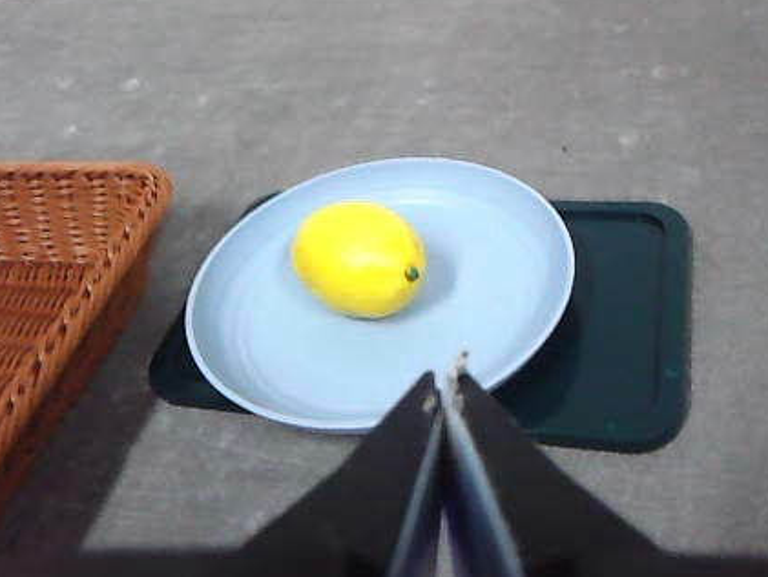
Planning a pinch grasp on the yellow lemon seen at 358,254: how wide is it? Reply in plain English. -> The span of the yellow lemon seen at 358,254 from edge to edge is 0.065 meters.
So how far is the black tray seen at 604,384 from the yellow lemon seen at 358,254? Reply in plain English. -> The real-world distance between the black tray seen at 604,384 and the yellow lemon seen at 358,254 is approximately 0.129 meters.
